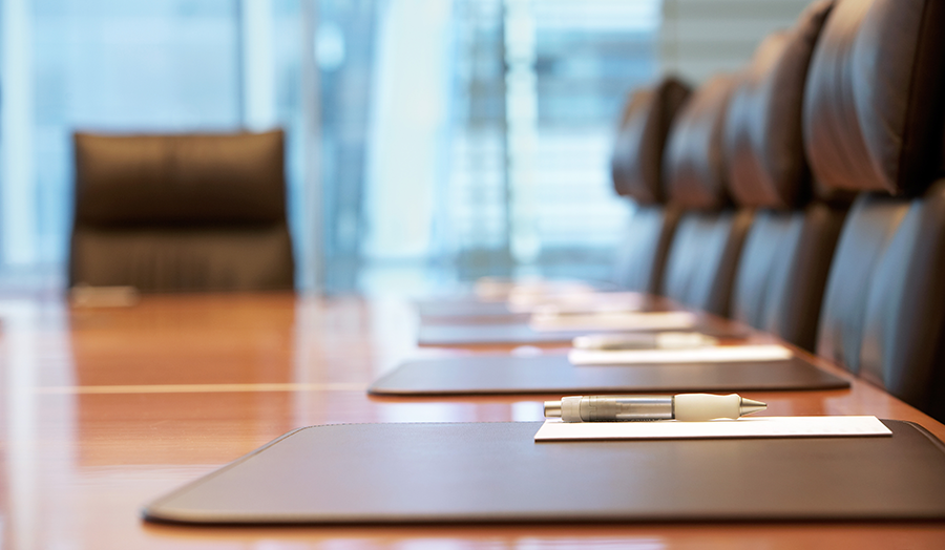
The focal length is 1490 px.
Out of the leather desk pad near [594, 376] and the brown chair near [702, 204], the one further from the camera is the brown chair.
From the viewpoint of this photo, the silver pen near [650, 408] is one hundred centimetres away.
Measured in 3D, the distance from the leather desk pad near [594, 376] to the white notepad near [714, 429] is thirty centimetres.
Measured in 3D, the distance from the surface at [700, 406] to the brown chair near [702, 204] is one hundred ninety centimetres.
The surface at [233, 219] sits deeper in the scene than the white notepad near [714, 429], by two hundred nineteen centimetres.
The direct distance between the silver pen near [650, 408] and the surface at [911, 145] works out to sixty-two centimetres.
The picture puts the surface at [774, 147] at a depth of two hundred eight centimetres.
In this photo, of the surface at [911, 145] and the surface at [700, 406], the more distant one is the surface at [911, 145].
